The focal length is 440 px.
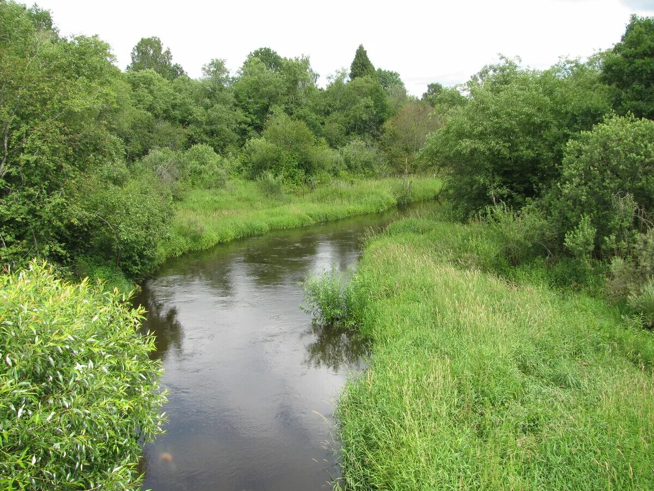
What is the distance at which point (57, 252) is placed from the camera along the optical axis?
42.8 feet

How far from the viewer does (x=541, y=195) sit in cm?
1630

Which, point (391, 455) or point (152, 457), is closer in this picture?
point (391, 455)

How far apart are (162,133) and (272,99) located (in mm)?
17029

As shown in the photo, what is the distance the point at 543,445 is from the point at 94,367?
6.05 meters

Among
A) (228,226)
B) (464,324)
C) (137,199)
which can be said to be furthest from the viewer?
(228,226)

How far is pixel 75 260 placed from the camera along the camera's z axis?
14.1m

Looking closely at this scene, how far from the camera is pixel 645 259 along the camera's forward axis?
10.1m

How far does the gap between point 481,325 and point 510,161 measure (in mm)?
10975

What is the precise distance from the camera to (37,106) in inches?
480

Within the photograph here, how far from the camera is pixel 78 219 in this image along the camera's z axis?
13117 mm

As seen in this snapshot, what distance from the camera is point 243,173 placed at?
120 ft

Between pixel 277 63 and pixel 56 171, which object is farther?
pixel 277 63

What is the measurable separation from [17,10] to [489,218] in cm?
2099

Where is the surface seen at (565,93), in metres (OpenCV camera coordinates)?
(9.25, -5.89, 16.95)

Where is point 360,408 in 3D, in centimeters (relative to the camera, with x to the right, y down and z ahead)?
(57, 280, 749)

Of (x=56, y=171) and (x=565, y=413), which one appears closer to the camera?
(x=565, y=413)

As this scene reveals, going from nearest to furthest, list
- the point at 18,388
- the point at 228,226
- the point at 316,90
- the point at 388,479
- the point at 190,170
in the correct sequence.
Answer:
the point at 18,388
the point at 388,479
the point at 228,226
the point at 190,170
the point at 316,90

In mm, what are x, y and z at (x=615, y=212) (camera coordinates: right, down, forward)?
(7629, -873, 11570)

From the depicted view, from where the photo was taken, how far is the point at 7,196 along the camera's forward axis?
11.5 meters

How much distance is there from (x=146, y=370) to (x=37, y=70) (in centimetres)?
1070

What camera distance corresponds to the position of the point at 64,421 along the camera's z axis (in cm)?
479

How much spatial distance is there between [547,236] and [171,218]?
13934 millimetres
